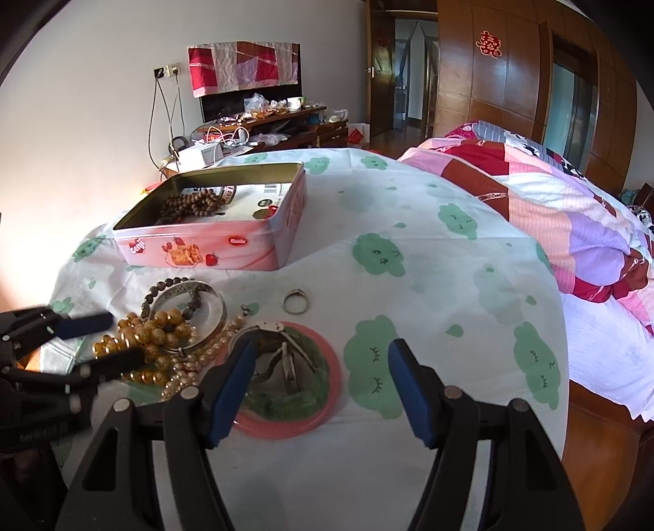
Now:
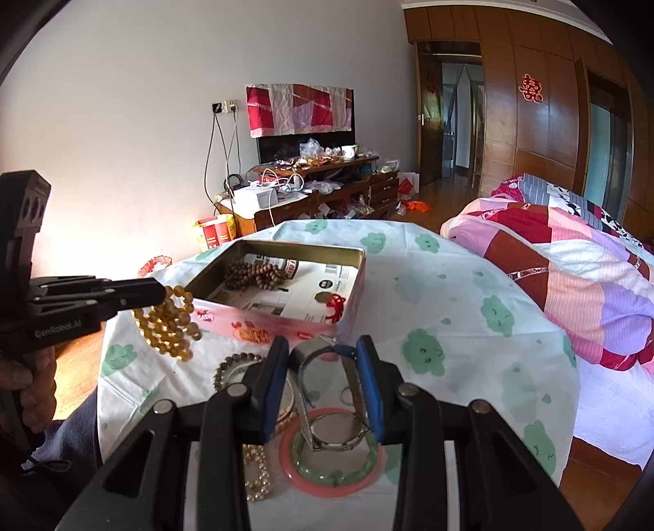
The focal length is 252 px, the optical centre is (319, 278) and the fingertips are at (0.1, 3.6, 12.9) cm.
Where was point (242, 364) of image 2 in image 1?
[175, 289]
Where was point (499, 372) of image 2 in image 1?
[469, 273]
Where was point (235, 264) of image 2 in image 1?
[170, 197]
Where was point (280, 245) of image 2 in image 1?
[215, 172]
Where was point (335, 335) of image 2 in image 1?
[269, 233]
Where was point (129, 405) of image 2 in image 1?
[66, 359]
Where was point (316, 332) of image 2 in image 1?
[248, 233]
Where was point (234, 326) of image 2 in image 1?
[165, 250]
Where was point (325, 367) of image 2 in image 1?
[264, 278]
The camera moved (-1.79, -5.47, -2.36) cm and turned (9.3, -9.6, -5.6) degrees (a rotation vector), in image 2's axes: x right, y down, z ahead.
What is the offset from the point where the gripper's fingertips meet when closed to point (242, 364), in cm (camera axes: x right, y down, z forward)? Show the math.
In image 1: (175, 289)
Lens distortion: too large to triangulate
Depth: about 23.4 cm
Right of the camera: about -7.7 cm
Down from the camera: about 8.7 cm
Offset = (right, down, depth) - fingertips = (-7.7, 8.7, 23.4) - (0.1, 3.6, 12.9) = (-7.8, 5.1, 10.5) cm
Between the fingers? no
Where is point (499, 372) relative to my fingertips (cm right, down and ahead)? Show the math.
In image 1: (469, 273)
Lens distortion: too large to triangulate
Depth: about 18.7 cm
Right of the camera: about 17.7 cm
Down from the camera: about 9.3 cm
Offset = (right, down, depth) - fingertips = (17.7, 9.3, 18.7) - (0.1, 3.6, 12.9) = (17.6, 5.7, 5.8) cm
Between the fingers? no
